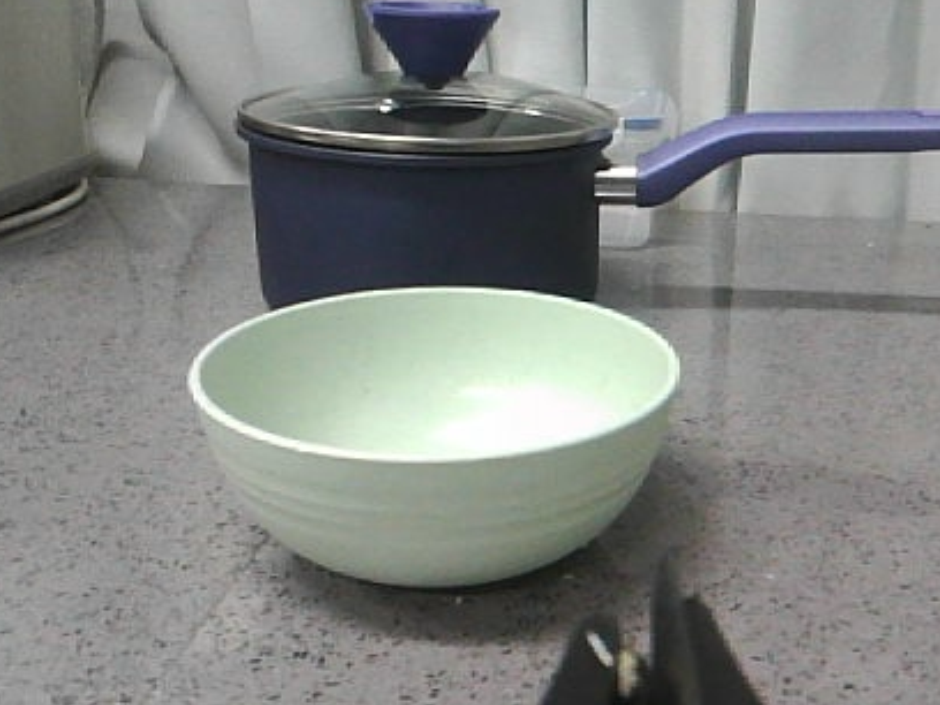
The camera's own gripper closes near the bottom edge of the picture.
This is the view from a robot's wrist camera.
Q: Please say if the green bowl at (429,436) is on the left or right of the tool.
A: Confirmed: left.
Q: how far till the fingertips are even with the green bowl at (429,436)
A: 242 mm.
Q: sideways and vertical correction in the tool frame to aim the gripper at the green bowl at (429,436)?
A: Move 66 mm left and 73 mm down.
